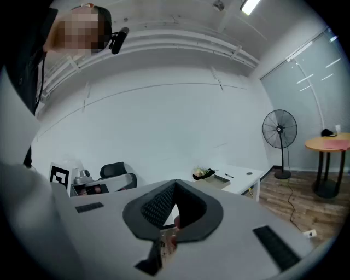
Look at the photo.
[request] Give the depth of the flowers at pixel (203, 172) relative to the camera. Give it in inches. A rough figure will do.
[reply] 37 inches.
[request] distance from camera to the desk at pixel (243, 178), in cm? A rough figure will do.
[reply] 62 centimeters.
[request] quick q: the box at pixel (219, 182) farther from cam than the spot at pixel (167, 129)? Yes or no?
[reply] No.
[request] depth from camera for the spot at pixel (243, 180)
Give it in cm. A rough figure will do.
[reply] 59 centimeters.
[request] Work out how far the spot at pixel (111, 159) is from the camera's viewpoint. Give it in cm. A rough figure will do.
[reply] 93 centimeters.
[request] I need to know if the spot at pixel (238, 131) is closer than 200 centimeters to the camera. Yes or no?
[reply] Yes.
